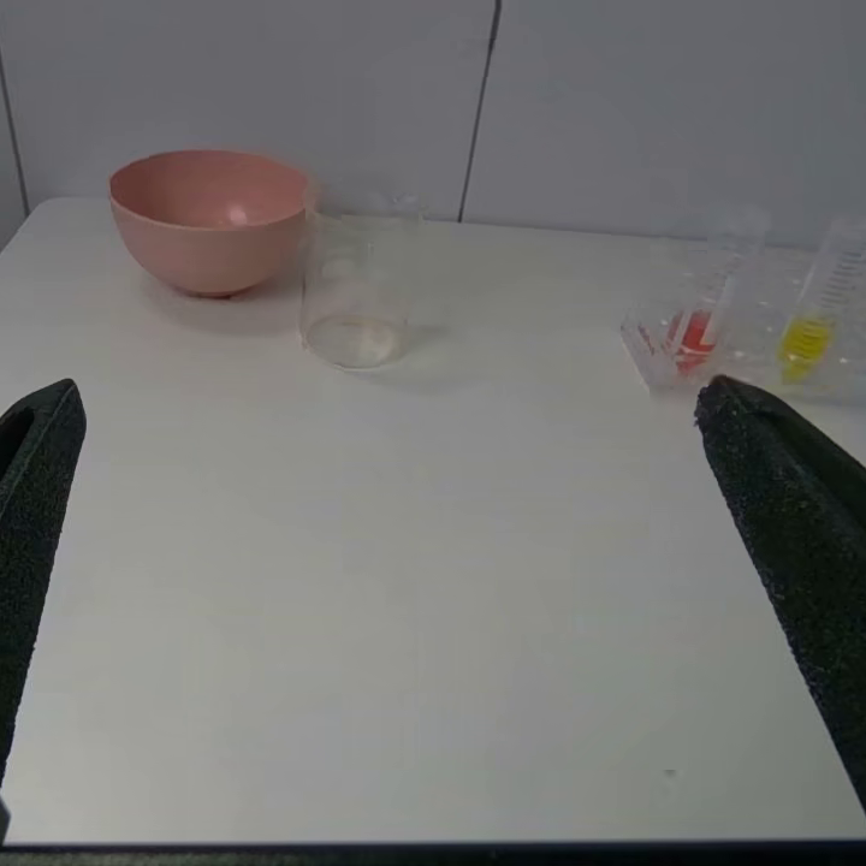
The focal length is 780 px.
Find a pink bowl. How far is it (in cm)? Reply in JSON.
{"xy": [205, 202], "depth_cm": 62.0}
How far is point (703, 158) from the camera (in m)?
0.68
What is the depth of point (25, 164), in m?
0.69
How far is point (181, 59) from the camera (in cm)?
63.3
